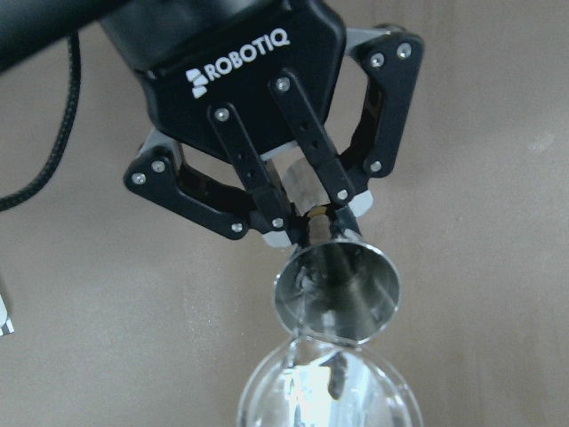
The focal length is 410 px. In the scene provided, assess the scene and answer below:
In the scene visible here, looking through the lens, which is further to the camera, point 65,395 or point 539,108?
point 65,395

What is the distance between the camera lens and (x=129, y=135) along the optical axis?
1.125 feet

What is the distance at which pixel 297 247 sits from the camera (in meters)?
0.16

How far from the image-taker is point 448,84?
31.8 centimetres

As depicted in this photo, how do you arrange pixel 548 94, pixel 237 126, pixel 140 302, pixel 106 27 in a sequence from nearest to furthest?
pixel 106 27 < pixel 237 126 < pixel 548 94 < pixel 140 302

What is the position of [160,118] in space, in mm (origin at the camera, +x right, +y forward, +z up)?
(-49, 160, 36)

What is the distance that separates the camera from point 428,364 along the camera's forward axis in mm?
355

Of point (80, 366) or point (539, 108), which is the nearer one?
point (539, 108)

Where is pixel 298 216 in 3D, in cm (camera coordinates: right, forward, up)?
(0.6, 19.9, -0.2)

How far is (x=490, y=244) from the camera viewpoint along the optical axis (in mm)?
335

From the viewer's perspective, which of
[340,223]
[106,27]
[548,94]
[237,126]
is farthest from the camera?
[548,94]

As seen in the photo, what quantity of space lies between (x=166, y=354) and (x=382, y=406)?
26.3 cm

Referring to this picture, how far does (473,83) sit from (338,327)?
244 mm

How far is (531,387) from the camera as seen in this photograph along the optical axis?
0.35 meters

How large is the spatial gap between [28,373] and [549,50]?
20.76 inches

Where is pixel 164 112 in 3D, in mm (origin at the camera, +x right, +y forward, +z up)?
(-47, 159, 38)

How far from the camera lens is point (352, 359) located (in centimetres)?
15.6

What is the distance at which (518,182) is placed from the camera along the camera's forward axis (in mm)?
325

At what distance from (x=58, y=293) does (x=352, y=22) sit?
0.34m

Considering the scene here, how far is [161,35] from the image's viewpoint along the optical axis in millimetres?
129

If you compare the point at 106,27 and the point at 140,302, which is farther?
the point at 140,302

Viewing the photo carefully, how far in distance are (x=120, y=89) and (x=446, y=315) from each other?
330 mm

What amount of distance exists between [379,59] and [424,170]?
194mm
